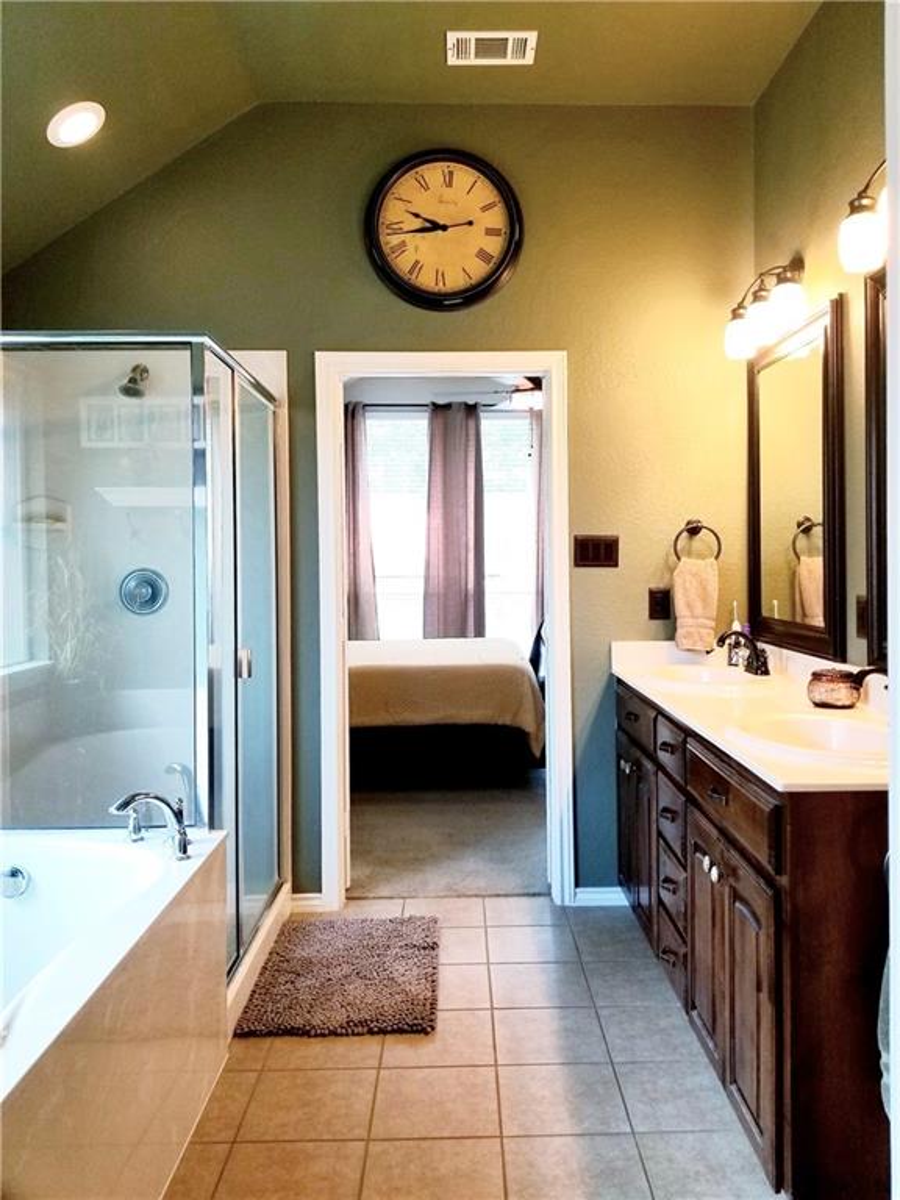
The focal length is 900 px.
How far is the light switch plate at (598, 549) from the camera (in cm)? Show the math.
Endpoints: (572, 551), (619, 551)
Actual size ≈ 17.8 cm
Size in pixels = 619 - 572 = 47 px
Depth = focal length × actual size / size in pixels = 900 × 17.8 / 47 = 340.9 cm
